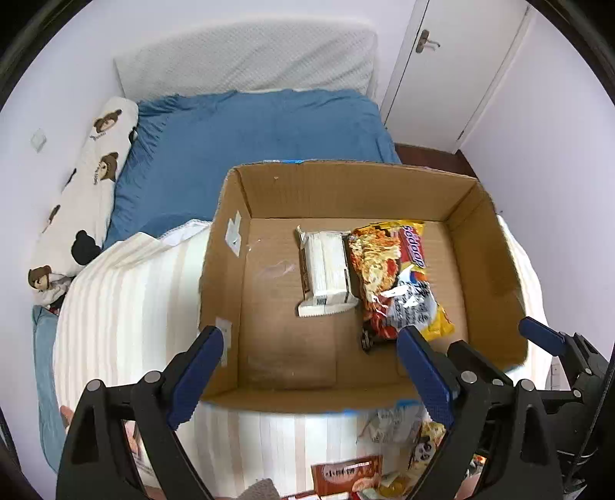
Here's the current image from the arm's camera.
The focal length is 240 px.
Quick one: depth of the surface at x=447, y=278 (millimetres)? Leave out the unit.
=> 301
From this vantage point, how far off is the surface at x=468, y=376 (millimetres)? Leave out the unit.
=> 61
Checking: how far is the surface at x=414, y=139 from the surface at x=194, y=313 (millimetres)? Leave out the unit.
=> 1943
For the surface at x=414, y=139 and the surface at x=326, y=281, whose distance to the camera is larger?
=> surface at x=414, y=139
